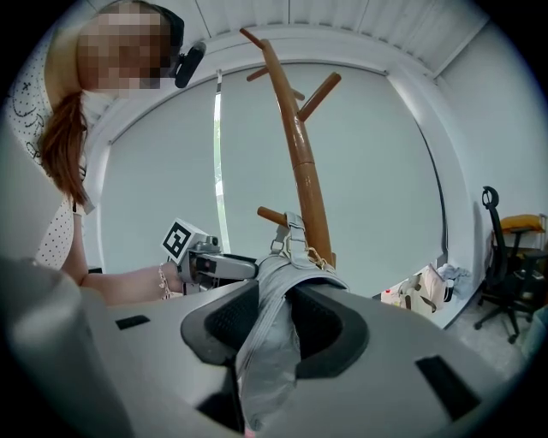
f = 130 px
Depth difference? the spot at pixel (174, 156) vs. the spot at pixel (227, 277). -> ~53.5 centimetres
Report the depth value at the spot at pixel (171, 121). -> ~74.4 centimetres
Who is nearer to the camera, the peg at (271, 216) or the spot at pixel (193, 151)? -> the peg at (271, 216)
